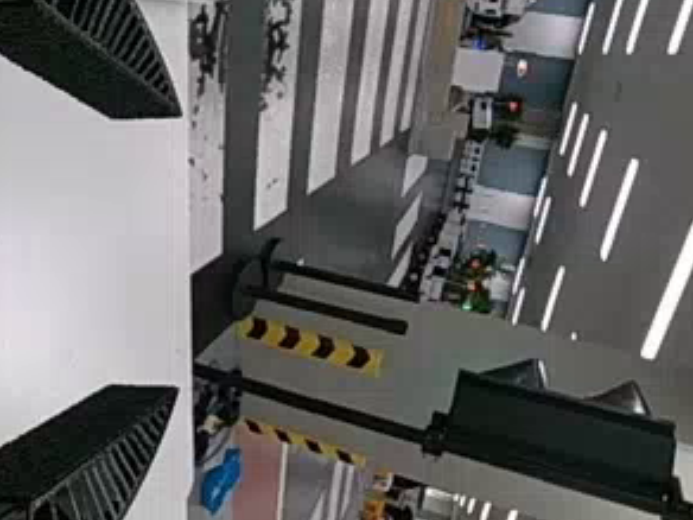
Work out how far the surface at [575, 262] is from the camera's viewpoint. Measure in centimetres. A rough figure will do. about 776 centimetres
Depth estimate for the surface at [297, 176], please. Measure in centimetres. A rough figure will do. about 313 centimetres
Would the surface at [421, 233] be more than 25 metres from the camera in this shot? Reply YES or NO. NO
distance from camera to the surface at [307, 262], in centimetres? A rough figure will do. about 373 centimetres
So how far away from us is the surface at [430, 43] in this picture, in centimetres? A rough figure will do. about 630 centimetres
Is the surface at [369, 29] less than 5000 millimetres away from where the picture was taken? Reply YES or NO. YES
